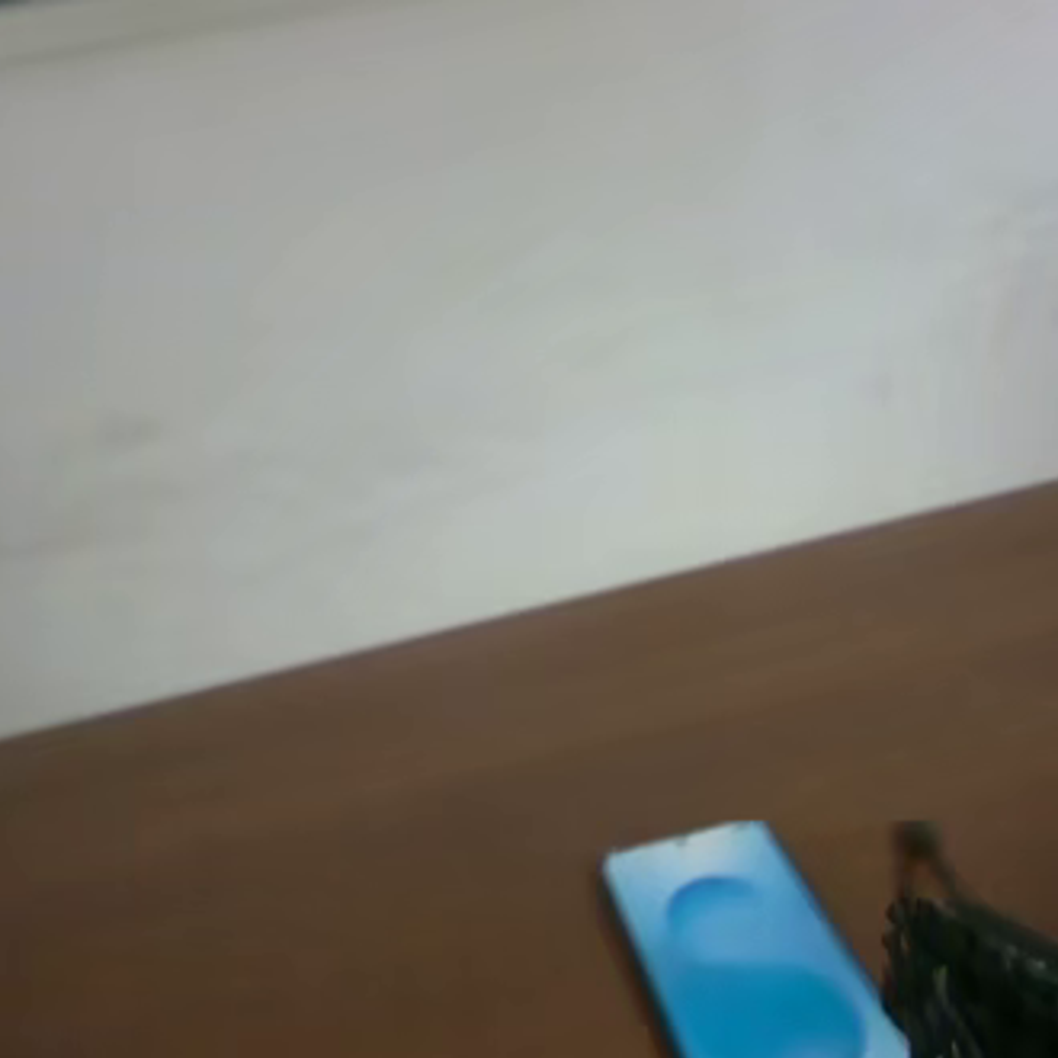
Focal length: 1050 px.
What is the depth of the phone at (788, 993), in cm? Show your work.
Actual size ≈ 7.5 cm
Edges: (673, 1043), (856, 965)
Size in the image = √((856 - 673)² + (1043 - 965)²) = 199 px
Depth = focal length · actual size / size in the image = 1050 · 7.5 / 199 = 39.6 cm
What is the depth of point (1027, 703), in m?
0.512
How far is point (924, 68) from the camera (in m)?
0.581
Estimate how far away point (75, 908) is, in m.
0.497
